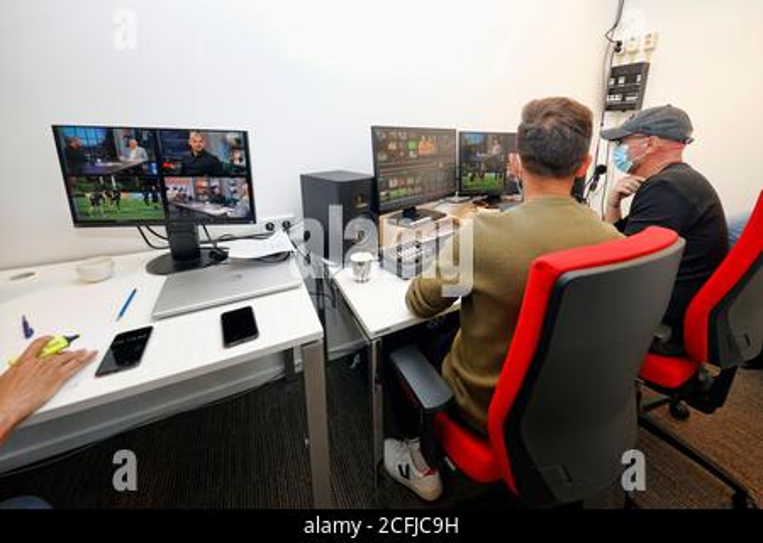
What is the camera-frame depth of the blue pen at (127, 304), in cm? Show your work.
Edges: (135, 288), (117, 320)
Real size parallel to the image plane ≈ 11.1 cm
Apparent size = √((135 − 117)² + (320 − 288)²) = 37 px
Focal length ≈ 340 px
Distance = focal length × real size / apparent size = 340 × 11.1 / 37 = 102.0 cm
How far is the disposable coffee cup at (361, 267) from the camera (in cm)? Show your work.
Edges: (361, 251), (361, 283)
Real size parallel to the image plane ≈ 11.7 cm
Apparent size = 283 − 251 = 32 px
Distance = focal length × real size / apparent size = 340 × 11.7 / 32 = 124.3 cm
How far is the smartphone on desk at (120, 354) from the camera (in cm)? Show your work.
Edges: (95, 376), (153, 327)
Real size parallel to the image plane ≈ 17.7 cm
Apparent size = √((153 − 95)² + (376 − 327)²) = 76 px
Distance = focal length × real size / apparent size = 340 × 17.7 / 76 = 79.2 cm
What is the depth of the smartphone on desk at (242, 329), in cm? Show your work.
Edges: (221, 332), (256, 322)
Real size parallel to the image plane ≈ 9.6 cm
Apparent size = √((256 − 221)² + (332 − 322)²) = 36 px
Distance = focal length × real size / apparent size = 340 × 9.6 / 36 = 90.7 cm
